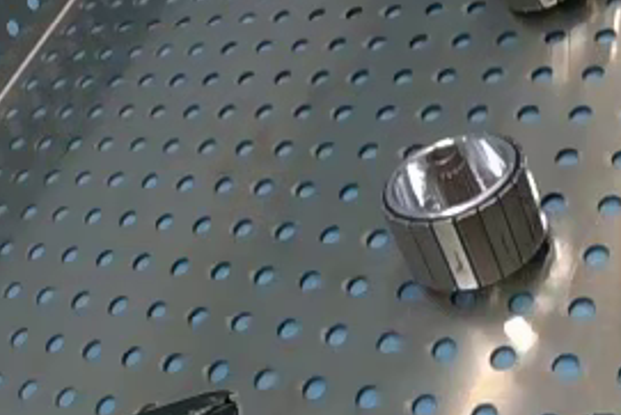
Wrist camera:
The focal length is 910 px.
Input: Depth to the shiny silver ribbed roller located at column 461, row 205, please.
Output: 21.8 cm.
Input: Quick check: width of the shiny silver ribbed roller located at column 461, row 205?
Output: 3.7 cm.
